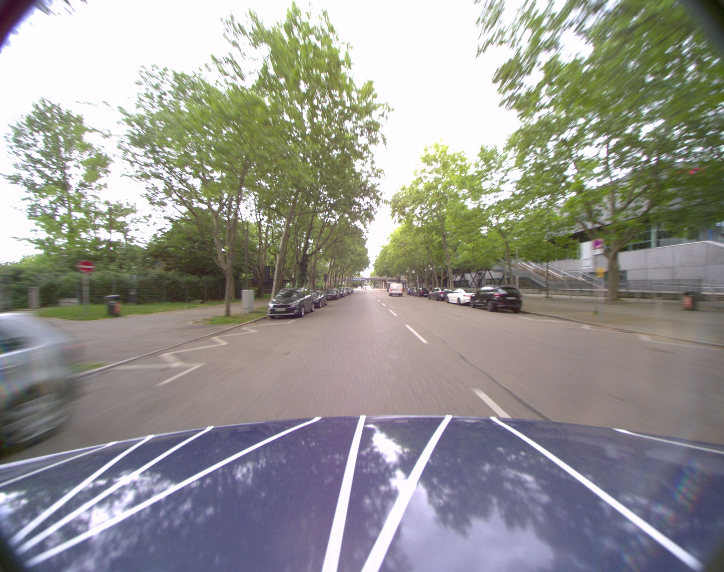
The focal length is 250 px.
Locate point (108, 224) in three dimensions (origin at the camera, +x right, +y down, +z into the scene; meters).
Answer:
(-22.16, -5.63, 22.12)

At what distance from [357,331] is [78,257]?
22950 mm

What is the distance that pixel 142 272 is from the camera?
18.8 metres

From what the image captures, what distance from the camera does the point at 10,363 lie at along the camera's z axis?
104 inches

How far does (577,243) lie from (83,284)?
40414 millimetres

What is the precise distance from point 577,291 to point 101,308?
42616 mm

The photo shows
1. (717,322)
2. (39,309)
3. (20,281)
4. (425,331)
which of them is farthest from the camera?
(20,281)

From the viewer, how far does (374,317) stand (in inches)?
482

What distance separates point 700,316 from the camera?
11427 mm

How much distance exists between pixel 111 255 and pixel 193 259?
890cm

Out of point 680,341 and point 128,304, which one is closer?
point 680,341

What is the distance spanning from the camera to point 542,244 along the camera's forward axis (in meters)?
28.7

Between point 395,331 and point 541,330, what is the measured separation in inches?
204

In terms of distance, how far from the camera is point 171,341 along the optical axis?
8.43 m

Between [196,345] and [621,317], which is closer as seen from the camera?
[196,345]

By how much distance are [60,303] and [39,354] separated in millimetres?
20589

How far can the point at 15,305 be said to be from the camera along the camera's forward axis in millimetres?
14816

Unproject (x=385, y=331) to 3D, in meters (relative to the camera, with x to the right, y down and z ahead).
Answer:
(0.75, 1.46, 8.71)

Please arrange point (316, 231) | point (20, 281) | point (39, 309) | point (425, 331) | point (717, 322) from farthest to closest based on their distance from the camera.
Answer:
point (316, 231) → point (20, 281) → point (39, 309) → point (717, 322) → point (425, 331)

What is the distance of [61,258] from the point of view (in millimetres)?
18685

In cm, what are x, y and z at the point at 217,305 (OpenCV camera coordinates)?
(-1231, 139, 2148)

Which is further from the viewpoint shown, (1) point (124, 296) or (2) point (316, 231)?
(2) point (316, 231)

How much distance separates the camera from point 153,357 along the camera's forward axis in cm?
653
